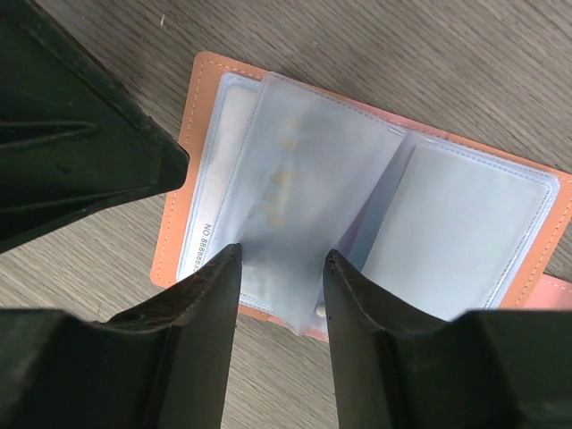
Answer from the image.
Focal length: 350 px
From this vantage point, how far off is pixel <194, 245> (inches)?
About 6.0 inches.

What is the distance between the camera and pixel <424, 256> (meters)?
About 0.142 meters.

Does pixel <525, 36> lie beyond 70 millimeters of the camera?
Yes.

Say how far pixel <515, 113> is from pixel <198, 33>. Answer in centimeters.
About 12.6 centimeters.

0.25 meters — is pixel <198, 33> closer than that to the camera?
Yes.

